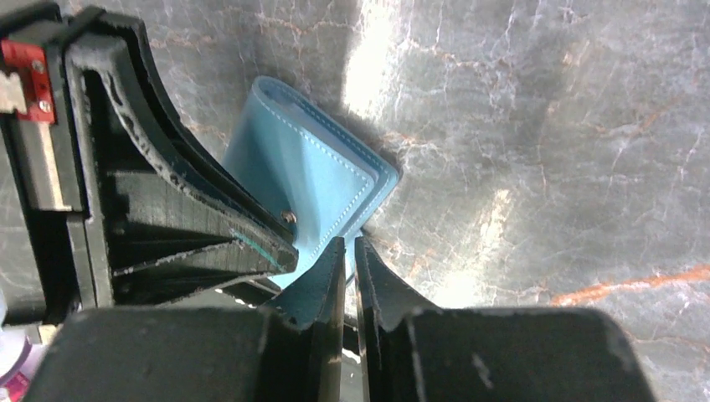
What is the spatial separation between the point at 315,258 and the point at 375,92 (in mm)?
90

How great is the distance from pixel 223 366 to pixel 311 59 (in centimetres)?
15.2

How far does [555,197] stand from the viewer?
148 mm

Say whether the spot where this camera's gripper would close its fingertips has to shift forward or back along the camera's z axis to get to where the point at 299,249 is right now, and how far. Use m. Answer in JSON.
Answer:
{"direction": "forward", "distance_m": 0.043}

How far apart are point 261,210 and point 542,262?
0.132 meters

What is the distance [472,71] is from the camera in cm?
13.9

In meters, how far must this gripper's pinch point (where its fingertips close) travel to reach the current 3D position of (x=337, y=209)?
0.026

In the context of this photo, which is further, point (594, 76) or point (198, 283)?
point (198, 283)

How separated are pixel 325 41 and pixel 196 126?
9.7 centimetres

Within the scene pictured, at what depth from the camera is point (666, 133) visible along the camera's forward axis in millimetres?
124

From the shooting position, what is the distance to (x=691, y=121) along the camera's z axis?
120 millimetres

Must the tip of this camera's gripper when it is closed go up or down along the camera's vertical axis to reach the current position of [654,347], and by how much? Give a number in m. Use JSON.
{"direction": "down", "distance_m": 0.048}

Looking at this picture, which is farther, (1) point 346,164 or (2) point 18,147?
(1) point 346,164

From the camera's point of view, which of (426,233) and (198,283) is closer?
(198,283)

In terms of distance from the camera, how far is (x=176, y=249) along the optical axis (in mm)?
146

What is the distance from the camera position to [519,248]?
6.47 inches

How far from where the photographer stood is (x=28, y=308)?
0.114 m

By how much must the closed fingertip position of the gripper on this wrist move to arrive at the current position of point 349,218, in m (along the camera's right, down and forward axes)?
(-0.001, -0.010, 0.022)

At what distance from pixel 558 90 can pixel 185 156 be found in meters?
0.146

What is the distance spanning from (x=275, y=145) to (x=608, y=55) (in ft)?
0.437

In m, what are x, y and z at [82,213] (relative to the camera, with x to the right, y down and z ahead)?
(-0.085, 0.004, 0.112)

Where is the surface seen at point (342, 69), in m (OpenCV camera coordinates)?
(-0.005, -0.058, 0.158)

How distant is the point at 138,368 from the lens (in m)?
0.031

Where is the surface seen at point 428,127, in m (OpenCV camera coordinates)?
(0.032, -0.032, 0.155)

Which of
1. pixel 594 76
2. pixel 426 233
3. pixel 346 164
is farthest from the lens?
pixel 426 233

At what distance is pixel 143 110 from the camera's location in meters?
0.112

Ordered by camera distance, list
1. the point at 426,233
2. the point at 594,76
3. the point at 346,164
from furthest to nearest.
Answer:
1. the point at 426,233
2. the point at 346,164
3. the point at 594,76
